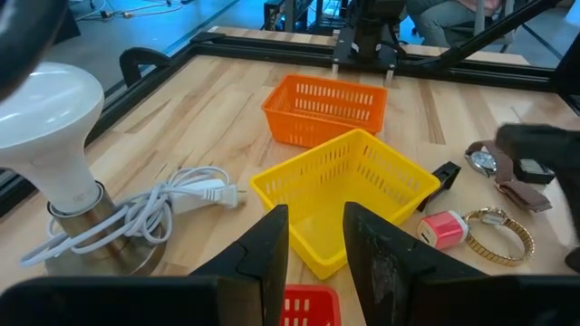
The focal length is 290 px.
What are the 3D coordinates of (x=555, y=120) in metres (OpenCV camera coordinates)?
(0.428, -0.073, 0.470)

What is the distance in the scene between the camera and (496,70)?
57.3cm

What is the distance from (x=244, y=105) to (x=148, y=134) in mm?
155

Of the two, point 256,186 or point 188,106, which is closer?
point 256,186

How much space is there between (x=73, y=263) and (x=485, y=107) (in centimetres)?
60.6

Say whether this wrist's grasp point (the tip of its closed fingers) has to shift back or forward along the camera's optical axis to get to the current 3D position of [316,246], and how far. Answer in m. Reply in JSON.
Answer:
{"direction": "forward", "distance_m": 0.180}

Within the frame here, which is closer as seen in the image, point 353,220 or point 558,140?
point 353,220

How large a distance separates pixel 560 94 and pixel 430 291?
685 millimetres

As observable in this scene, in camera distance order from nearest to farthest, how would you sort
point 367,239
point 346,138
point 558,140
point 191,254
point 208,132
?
1. point 367,239
2. point 558,140
3. point 191,254
4. point 346,138
5. point 208,132

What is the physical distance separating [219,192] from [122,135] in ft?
0.73

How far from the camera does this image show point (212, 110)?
1.565ft

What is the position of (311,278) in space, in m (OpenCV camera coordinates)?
(0.017, 0.102, 0.266)

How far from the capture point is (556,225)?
0.32 meters

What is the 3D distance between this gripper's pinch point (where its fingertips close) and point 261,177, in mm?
179

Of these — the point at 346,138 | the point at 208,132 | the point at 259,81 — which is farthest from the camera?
the point at 259,81

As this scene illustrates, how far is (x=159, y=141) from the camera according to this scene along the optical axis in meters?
0.41

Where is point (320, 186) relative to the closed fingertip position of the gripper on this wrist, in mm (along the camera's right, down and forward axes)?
(23, 5, 236)

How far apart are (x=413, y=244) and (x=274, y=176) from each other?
22.7 centimetres

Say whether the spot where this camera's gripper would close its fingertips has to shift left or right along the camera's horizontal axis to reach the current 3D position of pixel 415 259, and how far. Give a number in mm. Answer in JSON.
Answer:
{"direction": "right", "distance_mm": 17}

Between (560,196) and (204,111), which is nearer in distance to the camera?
(560,196)

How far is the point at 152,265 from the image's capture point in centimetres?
26.7

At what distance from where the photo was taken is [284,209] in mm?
99

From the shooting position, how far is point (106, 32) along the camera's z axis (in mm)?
3208

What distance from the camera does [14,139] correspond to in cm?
15.2

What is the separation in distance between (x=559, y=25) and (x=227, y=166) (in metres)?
4.52

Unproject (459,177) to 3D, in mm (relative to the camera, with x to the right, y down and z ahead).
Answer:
(212, 15, 369)

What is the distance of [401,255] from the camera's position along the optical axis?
0.07m
